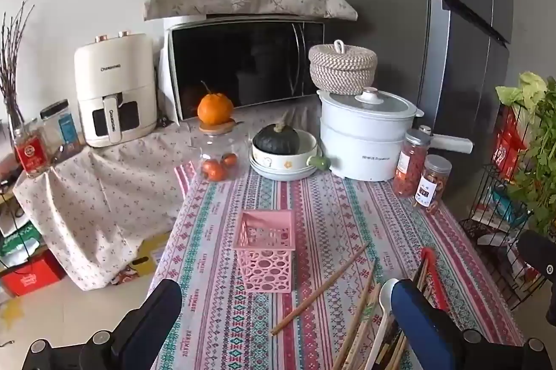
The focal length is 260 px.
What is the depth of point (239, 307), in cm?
35.4
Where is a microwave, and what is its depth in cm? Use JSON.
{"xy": [252, 60], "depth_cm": 62.4}
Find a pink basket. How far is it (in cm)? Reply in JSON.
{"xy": [270, 265], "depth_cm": 33.8}
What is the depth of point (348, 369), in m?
0.270
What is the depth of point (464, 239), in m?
0.449
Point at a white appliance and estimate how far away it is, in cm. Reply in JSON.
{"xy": [115, 69], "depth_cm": 47.9}
